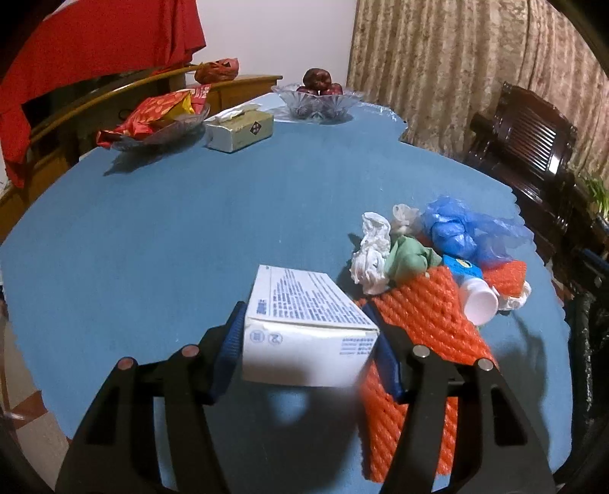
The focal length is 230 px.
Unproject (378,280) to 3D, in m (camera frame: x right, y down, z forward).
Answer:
(0.054, 0.023, 0.171)

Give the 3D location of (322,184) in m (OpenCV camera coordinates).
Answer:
(0.023, -0.094, 0.325)

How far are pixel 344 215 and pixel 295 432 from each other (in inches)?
9.12

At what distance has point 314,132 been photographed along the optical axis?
47.6cm

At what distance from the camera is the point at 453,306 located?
124 millimetres

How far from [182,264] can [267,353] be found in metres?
0.171

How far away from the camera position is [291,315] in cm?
9.2

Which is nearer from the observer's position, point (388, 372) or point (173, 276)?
point (388, 372)

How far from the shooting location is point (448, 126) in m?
1.590

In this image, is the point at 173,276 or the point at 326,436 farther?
the point at 173,276

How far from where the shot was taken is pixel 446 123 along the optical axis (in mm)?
1591

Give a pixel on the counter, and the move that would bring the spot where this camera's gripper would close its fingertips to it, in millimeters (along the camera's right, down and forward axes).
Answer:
(189, 227), offset (-138, -61, 121)

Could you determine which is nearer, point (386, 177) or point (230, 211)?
point (230, 211)

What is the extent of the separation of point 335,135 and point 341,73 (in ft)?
7.104

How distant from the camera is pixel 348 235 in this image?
0.253m

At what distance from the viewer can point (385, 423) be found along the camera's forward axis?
10.7 cm

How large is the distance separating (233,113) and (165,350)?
1.335ft

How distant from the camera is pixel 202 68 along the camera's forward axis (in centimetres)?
89.3

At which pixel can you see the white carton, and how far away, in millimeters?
(310, 322), 88 millimeters
